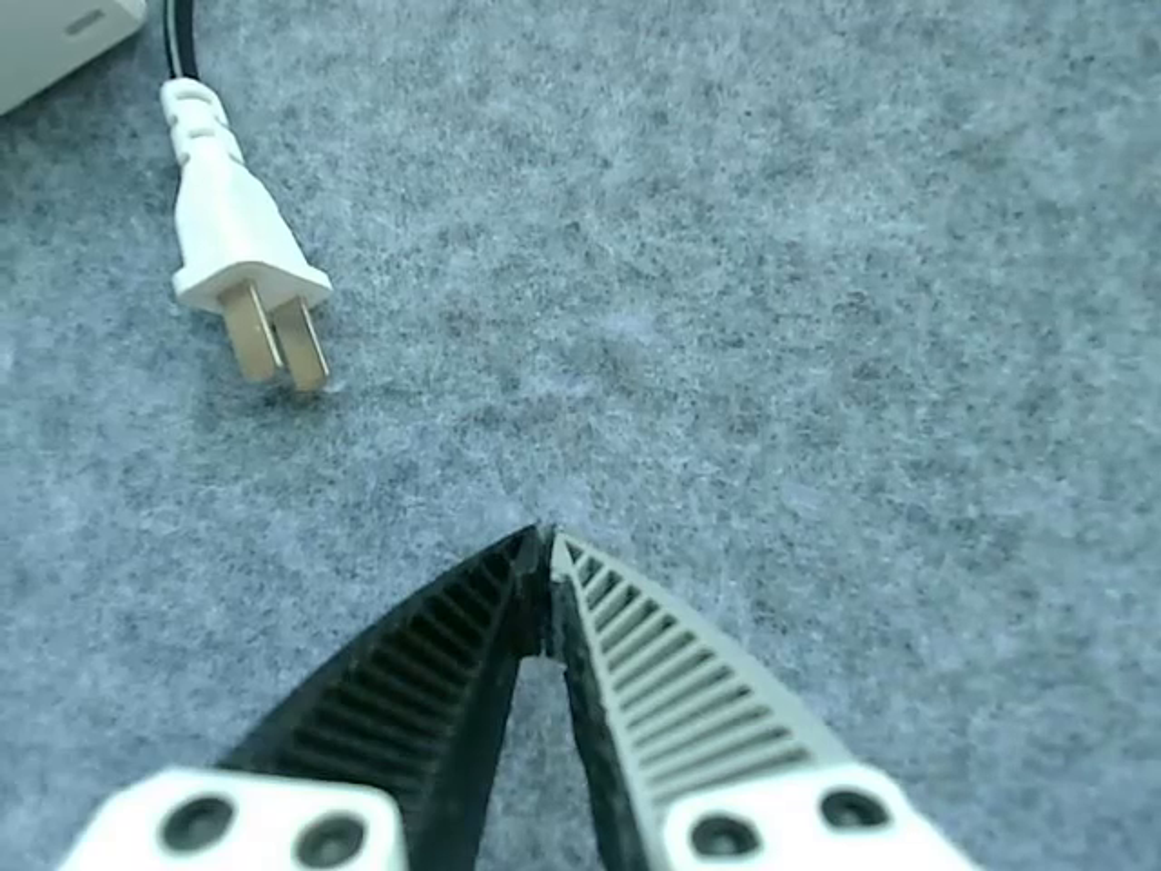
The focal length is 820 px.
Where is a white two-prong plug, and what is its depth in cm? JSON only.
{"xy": [247, 273], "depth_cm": 12.2}
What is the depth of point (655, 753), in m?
0.087
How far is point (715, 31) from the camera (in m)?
0.140
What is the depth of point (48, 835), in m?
0.137
